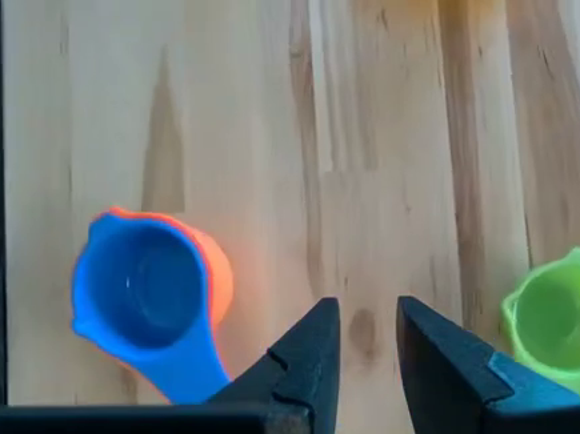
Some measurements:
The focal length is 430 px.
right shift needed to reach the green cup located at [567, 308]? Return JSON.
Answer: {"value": true}
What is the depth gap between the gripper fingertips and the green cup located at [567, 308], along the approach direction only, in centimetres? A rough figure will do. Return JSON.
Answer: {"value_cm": 14}
